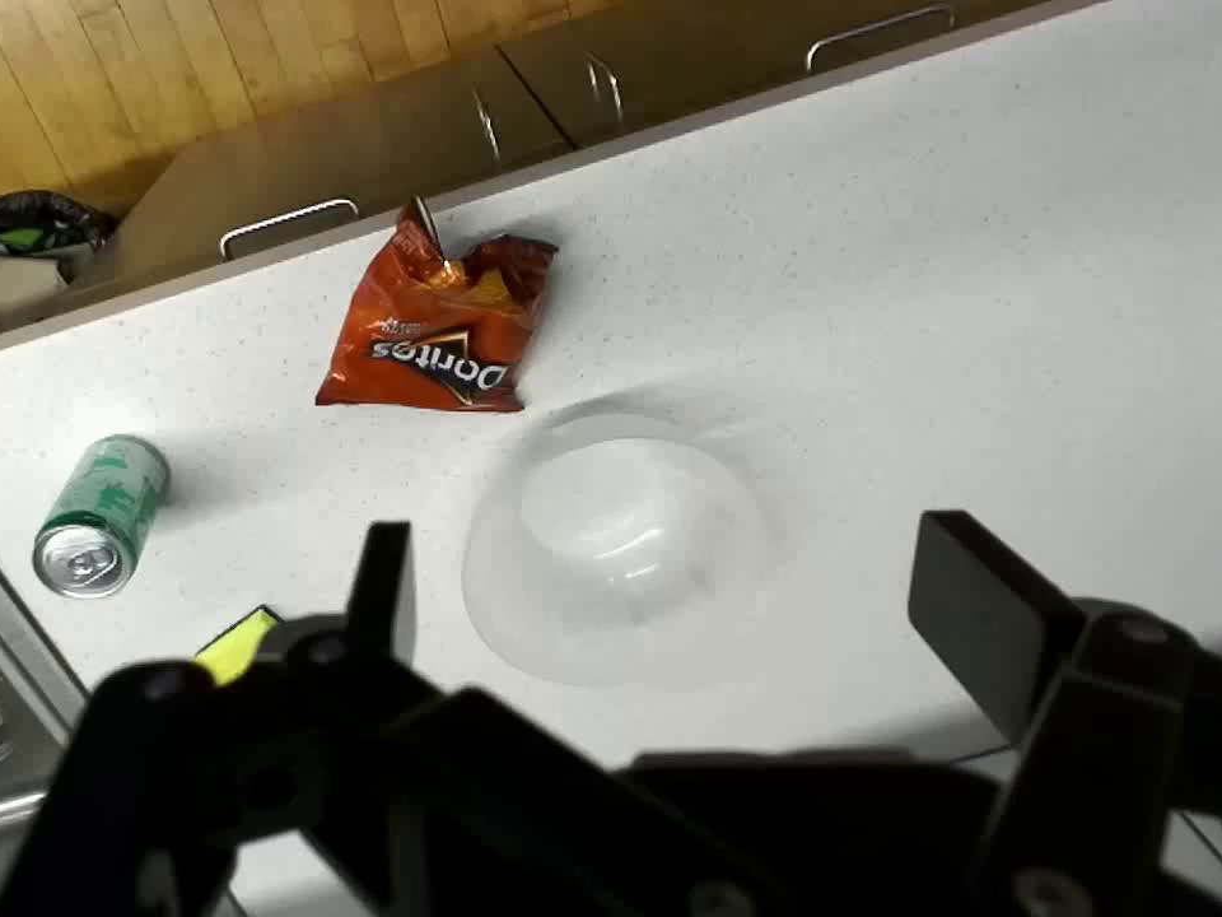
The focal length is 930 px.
[request] How much jaw opening does the can require? (Unit: cm) Just the number.
[reply] 5.3
[request] What is the longest measurement of the can? (Unit: cm) Just the number.
[reply] 11.2
[request] What's the camera's distance to the can? (Unit: cm) Just the number.
[reply] 52.4
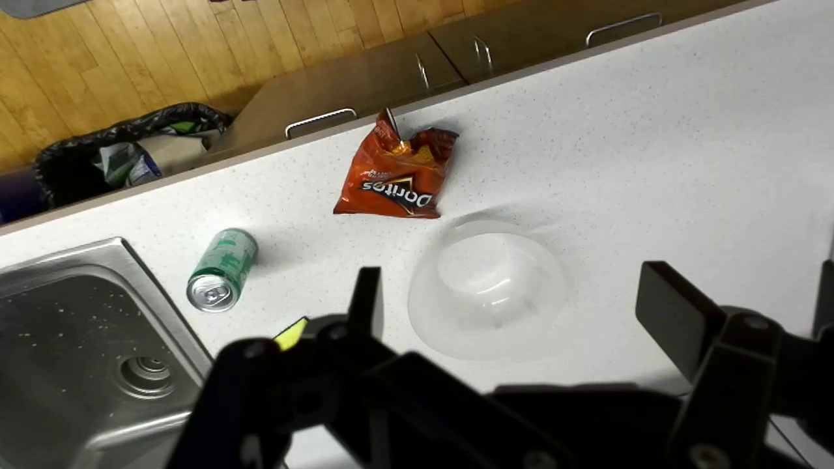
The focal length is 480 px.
[request] What's the camera's distance to the can? (Unit: cm) Just the number.
[reply] 52.1
